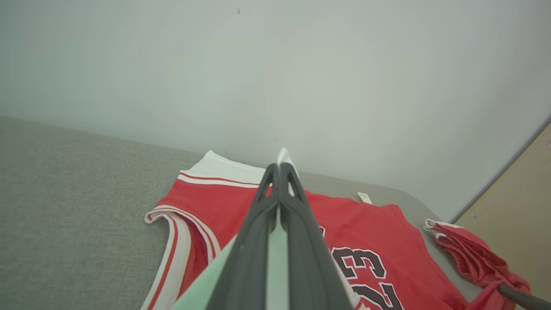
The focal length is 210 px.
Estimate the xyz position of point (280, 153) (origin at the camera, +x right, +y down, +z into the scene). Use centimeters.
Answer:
(0.8, -3.2, 60.2)

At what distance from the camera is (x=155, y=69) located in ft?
1.35

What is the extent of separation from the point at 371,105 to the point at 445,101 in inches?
11.93

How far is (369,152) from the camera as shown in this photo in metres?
0.71

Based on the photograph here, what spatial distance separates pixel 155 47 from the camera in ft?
1.29

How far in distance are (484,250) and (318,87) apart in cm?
47.6

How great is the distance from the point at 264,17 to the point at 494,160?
1291 millimetres

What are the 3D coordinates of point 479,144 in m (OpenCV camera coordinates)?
(0.889, -0.088, 0.889)

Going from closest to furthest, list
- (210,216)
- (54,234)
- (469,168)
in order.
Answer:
1. (54,234)
2. (210,216)
3. (469,168)

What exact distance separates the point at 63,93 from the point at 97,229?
1.262ft

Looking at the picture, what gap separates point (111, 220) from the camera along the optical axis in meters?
0.19

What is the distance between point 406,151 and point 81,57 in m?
0.94

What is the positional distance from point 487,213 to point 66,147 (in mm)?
1702

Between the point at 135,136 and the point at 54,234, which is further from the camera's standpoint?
the point at 135,136

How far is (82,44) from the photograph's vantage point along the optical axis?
0.35 m

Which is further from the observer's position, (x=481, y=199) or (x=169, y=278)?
(x=481, y=199)

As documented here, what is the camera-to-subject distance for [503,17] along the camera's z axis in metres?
0.57

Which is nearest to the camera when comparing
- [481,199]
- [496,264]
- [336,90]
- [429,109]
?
[496,264]

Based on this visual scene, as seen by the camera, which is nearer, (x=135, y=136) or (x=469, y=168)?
(x=135, y=136)

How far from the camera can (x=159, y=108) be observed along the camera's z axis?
453 millimetres

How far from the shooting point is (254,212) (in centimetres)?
7.8

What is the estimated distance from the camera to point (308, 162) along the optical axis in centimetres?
66.0

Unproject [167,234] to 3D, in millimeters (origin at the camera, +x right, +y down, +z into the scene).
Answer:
(-107, 68, 201)
